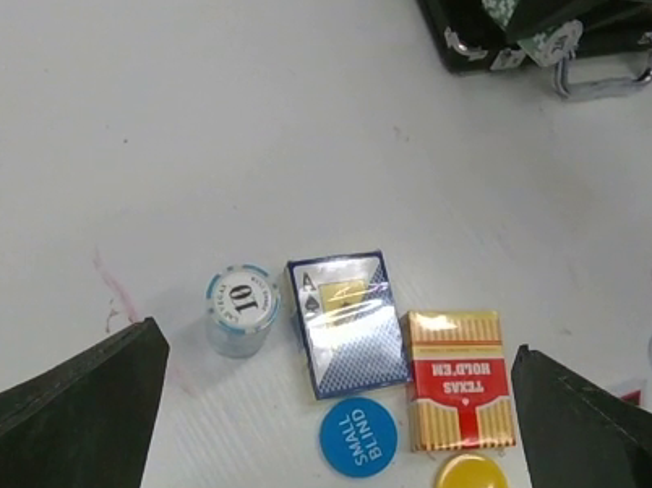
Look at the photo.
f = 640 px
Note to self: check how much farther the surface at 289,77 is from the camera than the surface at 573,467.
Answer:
387 millimetres.
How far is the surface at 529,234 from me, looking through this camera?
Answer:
484 millimetres.
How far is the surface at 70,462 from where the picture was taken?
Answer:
101 millimetres.
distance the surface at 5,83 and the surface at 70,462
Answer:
411 millimetres.
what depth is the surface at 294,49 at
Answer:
505 millimetres.
